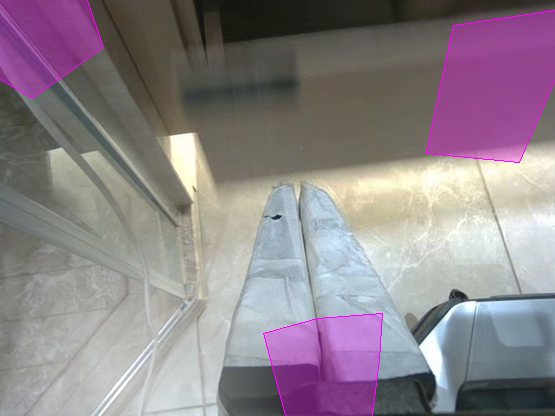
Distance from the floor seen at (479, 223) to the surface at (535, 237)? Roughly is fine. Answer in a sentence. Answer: The distance separating the surface at (535, 237) and the floor seen at (479, 223) is roughly 0.10 m.
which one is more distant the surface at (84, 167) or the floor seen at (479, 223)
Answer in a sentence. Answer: Between the surface at (84, 167) and the floor seen at (479, 223), the one lying at greater depth is the floor seen at (479, 223).
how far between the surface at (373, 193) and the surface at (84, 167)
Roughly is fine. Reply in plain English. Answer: Straight-line distance, the surface at (373, 193) to the surface at (84, 167): 0.54 m.
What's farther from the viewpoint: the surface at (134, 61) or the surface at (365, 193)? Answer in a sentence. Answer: Given the surface at (134, 61) and the surface at (365, 193), the farther one from the lens is the surface at (365, 193).
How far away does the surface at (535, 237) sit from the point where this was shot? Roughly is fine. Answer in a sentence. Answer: In this image, the depth of the surface at (535, 237) is roughly 0.70 m.
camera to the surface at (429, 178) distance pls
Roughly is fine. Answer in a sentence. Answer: From the lens, the surface at (429, 178) is about 0.74 m away.
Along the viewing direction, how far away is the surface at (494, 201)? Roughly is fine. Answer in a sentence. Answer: Looking through the camera, the surface at (494, 201) is about 0.72 m away.
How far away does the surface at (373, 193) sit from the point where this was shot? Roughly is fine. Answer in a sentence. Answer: From the viewpoint of this photo, the surface at (373, 193) is 0.73 m away.
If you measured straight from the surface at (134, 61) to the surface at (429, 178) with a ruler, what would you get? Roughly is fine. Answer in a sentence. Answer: The vector from the surface at (134, 61) to the surface at (429, 178) has a length of 0.57 m.
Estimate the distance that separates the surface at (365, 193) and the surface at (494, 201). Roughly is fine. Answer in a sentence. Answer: The distance separating the surface at (365, 193) and the surface at (494, 201) is roughly 0.24 m.
